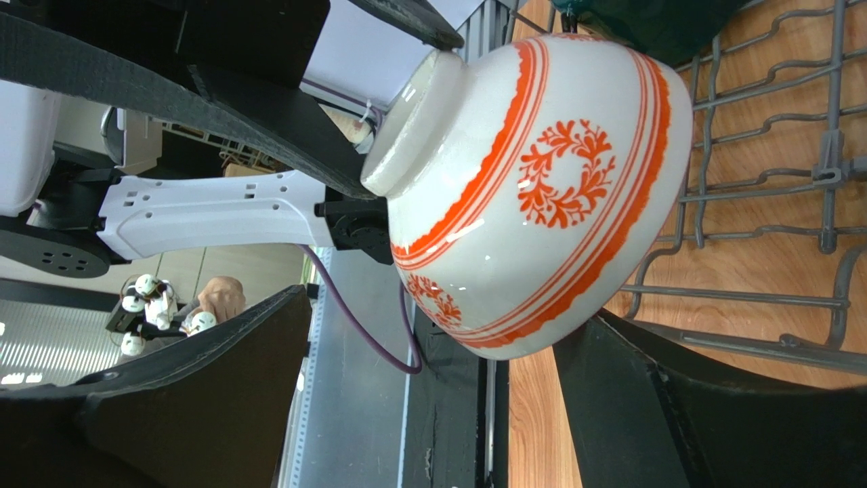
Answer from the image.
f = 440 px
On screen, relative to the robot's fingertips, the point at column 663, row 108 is higher.
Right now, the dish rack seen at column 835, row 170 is 0.203 meters from the gripper tips.
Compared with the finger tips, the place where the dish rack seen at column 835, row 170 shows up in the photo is higher.
